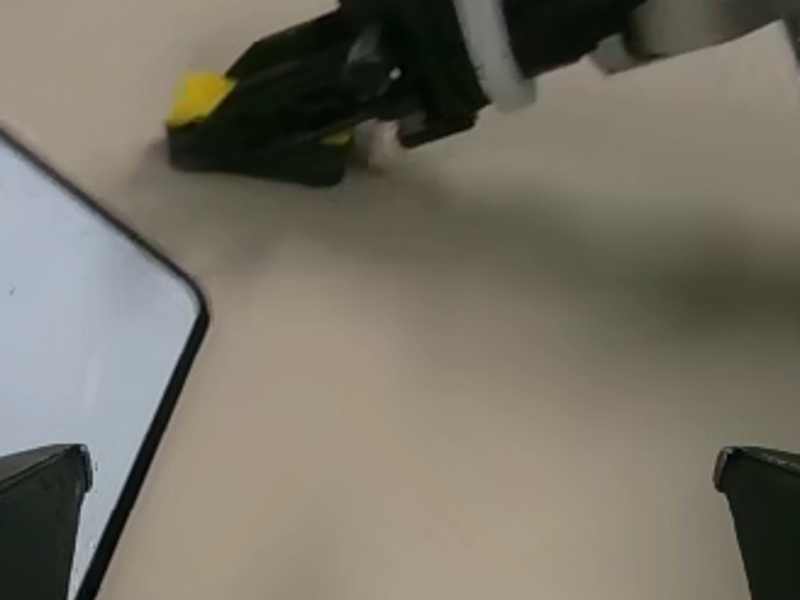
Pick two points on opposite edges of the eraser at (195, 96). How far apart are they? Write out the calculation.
Real size ≈ 2.9 cm
Edges: (168, 124), (220, 73)
Size in the image = √((220 - 168)² + (124 - 73)²) = 73 px
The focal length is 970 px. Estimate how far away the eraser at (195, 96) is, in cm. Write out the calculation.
Distance = focal length × real size / size in the image = 970 × 2.9 / 73 = 38.5 cm
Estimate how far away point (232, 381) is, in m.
0.29
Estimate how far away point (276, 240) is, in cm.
33.8
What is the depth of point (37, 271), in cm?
26.1
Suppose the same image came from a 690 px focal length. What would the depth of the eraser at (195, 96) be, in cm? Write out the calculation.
Distance = focal length × real size / size in the image = 690 × 2.9 / 73 = 27.4 cm
